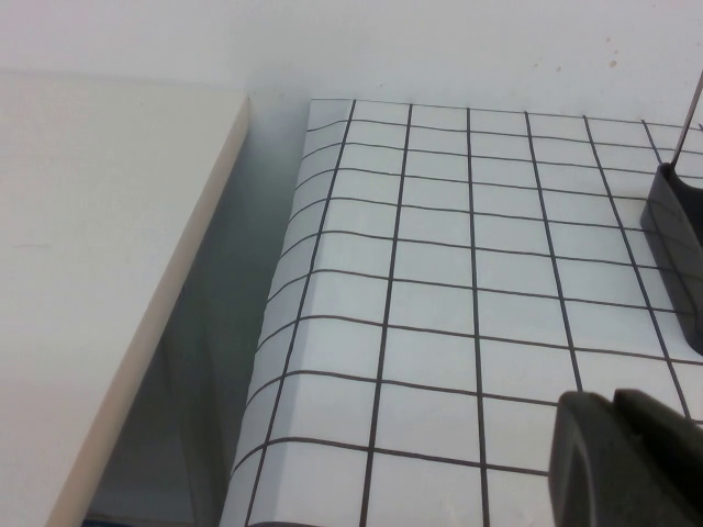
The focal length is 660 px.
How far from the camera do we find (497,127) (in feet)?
1.747

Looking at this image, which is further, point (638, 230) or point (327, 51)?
point (327, 51)

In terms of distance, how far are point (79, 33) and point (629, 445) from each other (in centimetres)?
56.9

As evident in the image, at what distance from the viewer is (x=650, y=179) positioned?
0.481 meters

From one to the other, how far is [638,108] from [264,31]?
1.020 feet

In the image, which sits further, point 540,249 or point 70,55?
point 70,55

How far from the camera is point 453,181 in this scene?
1.523 ft

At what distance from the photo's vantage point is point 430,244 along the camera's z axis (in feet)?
1.329

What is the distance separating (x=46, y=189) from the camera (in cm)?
42.6

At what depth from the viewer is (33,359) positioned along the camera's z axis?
314 mm

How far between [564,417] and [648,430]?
1.5 cm

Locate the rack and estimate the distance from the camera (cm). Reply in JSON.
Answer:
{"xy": [680, 247], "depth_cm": 37.6}

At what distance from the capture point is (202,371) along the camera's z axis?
0.709 metres

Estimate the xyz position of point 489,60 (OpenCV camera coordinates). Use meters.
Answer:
(0.113, -0.170, 0.534)

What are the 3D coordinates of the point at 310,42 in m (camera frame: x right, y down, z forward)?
(-0.031, -0.186, 0.535)

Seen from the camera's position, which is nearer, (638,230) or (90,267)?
(90,267)

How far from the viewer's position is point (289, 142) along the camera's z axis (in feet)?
1.922

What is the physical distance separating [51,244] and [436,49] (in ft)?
1.071
